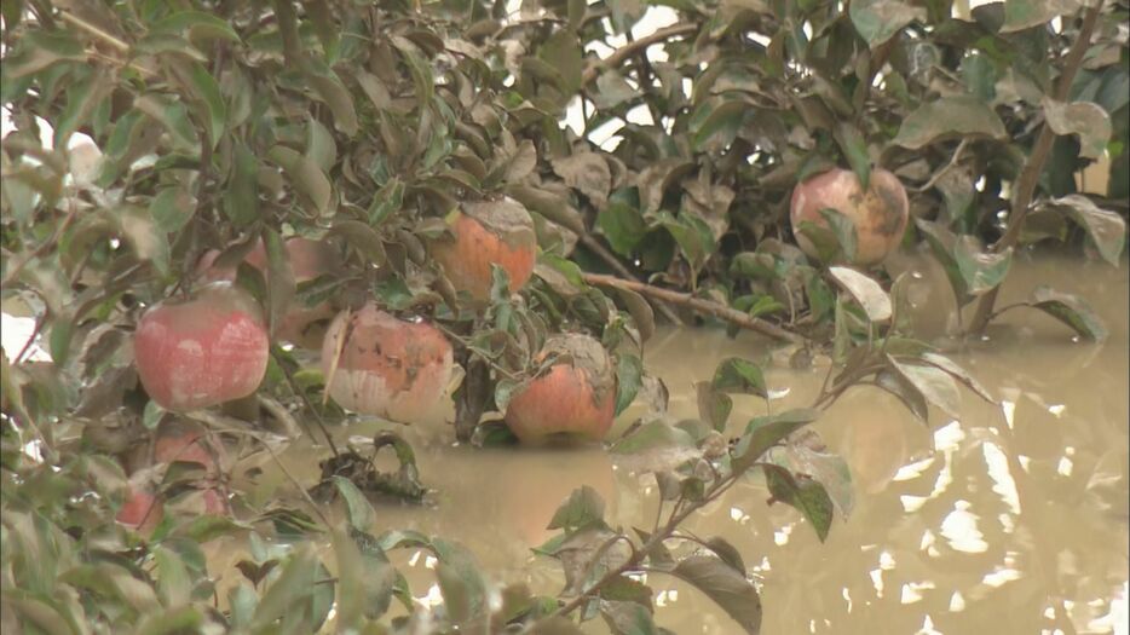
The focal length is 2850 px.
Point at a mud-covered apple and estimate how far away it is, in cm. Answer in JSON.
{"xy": [202, 348], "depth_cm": 157.6}
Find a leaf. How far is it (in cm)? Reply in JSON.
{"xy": [949, 122], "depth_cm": 215.7}
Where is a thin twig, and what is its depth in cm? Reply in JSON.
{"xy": [696, 305], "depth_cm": 215.0}
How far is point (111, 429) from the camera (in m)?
1.714
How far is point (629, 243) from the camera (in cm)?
228.5
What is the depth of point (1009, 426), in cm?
202.0
